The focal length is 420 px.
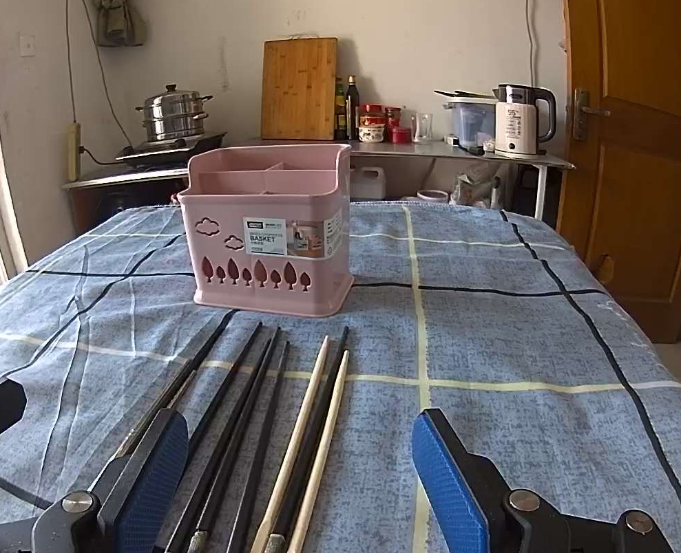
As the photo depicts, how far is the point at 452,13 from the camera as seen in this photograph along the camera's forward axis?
1.454 m

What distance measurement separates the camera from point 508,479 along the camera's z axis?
0.662 ft

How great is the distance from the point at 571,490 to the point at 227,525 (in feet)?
0.612

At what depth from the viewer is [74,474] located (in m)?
0.196

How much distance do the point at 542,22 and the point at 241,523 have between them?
76.80 inches

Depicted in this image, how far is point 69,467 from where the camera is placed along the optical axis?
199 millimetres

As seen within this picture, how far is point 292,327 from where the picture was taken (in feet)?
1.169

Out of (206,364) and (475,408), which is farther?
(206,364)

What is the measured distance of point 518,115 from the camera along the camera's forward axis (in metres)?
1.184

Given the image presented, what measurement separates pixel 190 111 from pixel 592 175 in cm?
149.1

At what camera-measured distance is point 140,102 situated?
1709mm

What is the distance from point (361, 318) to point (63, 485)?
0.265 m

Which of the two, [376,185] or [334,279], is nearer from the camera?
[334,279]

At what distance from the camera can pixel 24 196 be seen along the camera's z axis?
1195 mm

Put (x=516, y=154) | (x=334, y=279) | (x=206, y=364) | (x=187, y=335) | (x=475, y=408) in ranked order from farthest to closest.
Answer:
1. (x=516, y=154)
2. (x=334, y=279)
3. (x=187, y=335)
4. (x=206, y=364)
5. (x=475, y=408)

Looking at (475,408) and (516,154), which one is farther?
(516,154)

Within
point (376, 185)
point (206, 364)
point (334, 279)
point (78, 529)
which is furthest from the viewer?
point (376, 185)

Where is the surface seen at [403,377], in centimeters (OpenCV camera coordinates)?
(4.5, 7.0, 29.1)

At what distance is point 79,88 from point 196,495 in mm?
1774

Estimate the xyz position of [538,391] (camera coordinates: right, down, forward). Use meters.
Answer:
(0.140, 0.077, 0.266)

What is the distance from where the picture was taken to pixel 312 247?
0.353 meters

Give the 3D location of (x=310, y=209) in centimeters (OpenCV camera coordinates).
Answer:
(-2.4, -5.4, 33.8)

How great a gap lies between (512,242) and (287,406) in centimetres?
42.1
